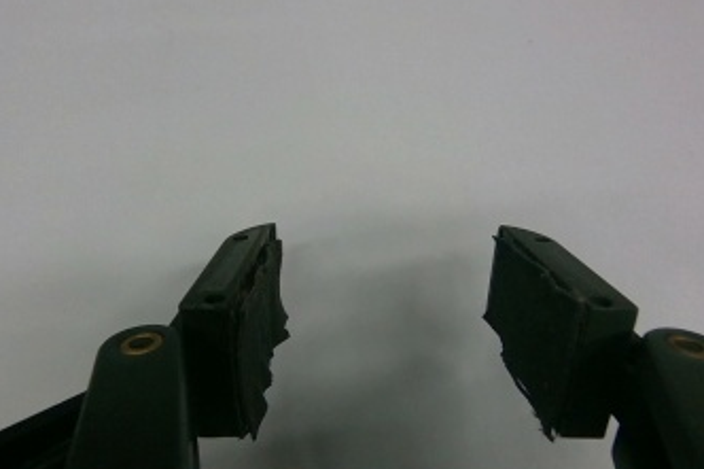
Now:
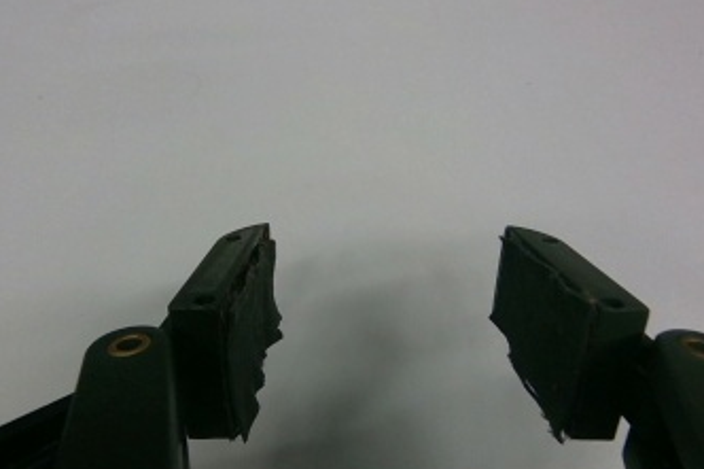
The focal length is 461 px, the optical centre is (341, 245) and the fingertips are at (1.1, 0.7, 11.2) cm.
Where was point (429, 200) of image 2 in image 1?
[427, 182]
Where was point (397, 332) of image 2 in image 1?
[397, 321]
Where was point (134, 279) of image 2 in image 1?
[131, 254]
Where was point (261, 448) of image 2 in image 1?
[264, 442]
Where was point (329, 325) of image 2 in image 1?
[331, 314]
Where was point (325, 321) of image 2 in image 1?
[327, 309]
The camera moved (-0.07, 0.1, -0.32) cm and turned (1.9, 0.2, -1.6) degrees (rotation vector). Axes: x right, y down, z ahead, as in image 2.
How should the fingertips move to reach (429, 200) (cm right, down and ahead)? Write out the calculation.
In image 1: (427, 182)
Lens distortion: small
Without the rotation = (427, 182) rotated by (-1.9, -0.2, 1.6) degrees = (427, 200)
Disparity in x = 427 − 429 = -2 px, too small to triangulate
Depth ≈ 15.9 cm
Right of the camera = (x − centre x) × depth ÷ focal length = (429 − 341) × 15.9 ÷ 461 = 3.0 cm
Down from the camera = (y − centre y) × depth ÷ focal length = (200 − 245) × 15.9 ÷ 461 = -1.6 cm
Offset = (right, down, depth) − fingertips = (3.0, -1.6, 15.9) − (1.1, 0.7, 11.2) = (1.9, -2.3, 4.7) cm
If I closed now, would that point be between the fingertips? no
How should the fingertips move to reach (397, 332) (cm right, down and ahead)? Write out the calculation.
In image 1: (397, 321)
Lens distortion: small
Without the rotation = (397, 321) rotated by (-1.9, -0.2, 1.6) degrees = (393, 338)
Disparity in y = 338 − 332 = 6 px, too small to triangulate
Depth ≈ 13.5 cm
Right of the camera = (x − centre x) × depth ÷ focal length = (397 − 341) × 13.5 ÷ 461 = 1.6 cm
Down from the camera = (y − centre y) × depth ÷ focal length = (332 − 245) × 13.5 ÷ 461 = 2.5 cm
Offset = (right, down, depth) − fingertips = (1.6, 2.5, 13.5) − (1.1, 0.7, 11.2) = (0.5, 1.8, 2.3) cm
If I closed now, would that point be between the fingertips? no
